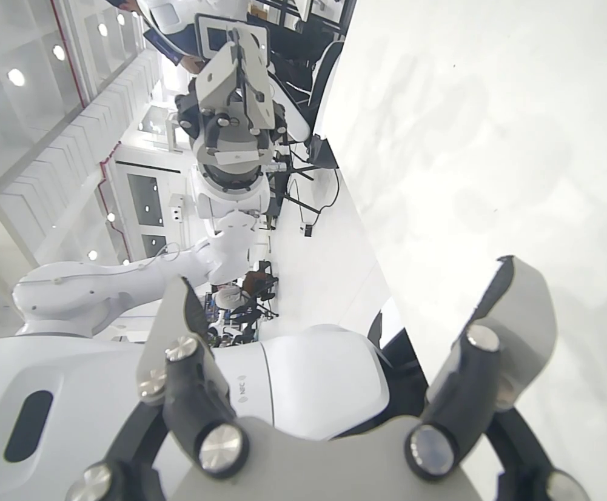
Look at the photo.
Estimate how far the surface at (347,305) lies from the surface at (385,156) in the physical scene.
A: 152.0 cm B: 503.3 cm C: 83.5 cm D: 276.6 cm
A
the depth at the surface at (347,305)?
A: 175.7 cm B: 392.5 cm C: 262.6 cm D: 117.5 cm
A
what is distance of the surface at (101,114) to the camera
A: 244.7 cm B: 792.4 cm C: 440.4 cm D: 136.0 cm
C
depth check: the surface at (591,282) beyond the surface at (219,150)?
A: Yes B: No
B
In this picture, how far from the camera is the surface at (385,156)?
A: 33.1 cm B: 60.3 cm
A
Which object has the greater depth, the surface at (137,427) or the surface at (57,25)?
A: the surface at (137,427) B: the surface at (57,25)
B
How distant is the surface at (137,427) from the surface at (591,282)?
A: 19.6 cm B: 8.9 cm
A
